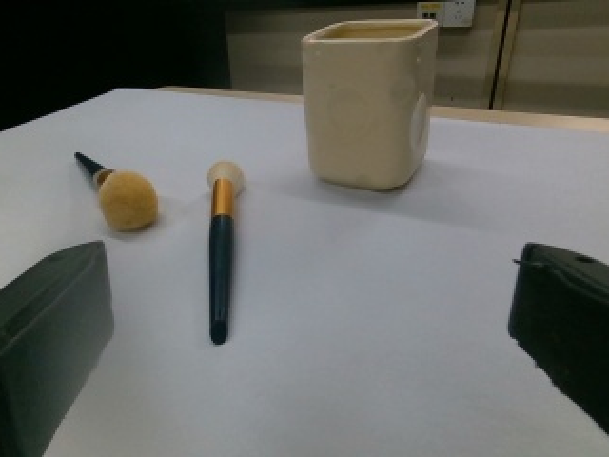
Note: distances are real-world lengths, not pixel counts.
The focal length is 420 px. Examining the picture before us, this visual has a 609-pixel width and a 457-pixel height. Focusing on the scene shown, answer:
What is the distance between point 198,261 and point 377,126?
150 millimetres

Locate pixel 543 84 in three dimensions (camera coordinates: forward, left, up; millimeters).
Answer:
(1344, -742, 449)

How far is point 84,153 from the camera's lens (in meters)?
0.438

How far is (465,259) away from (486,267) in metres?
0.012

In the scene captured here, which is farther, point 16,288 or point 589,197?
point 589,197

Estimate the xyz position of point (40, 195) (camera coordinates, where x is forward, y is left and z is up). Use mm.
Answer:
(358, 241, 31)

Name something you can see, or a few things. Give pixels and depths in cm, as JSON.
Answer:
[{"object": "slimmer brush", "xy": [221, 248], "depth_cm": 24.8}, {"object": "cream square cup", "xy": [370, 101], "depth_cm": 27.8}, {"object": "big fluffy brush", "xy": [120, 197], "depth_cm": 28.0}]

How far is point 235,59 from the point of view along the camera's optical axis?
1.806 m

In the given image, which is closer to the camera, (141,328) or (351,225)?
(141,328)

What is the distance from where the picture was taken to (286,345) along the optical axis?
199 millimetres

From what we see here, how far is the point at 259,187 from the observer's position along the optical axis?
338 millimetres

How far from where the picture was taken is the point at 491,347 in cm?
19.1

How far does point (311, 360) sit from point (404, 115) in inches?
6.91

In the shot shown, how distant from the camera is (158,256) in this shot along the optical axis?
0.877 feet

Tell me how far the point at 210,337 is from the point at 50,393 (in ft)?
0.469

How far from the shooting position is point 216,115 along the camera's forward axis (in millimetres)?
510

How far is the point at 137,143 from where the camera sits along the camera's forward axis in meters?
0.450
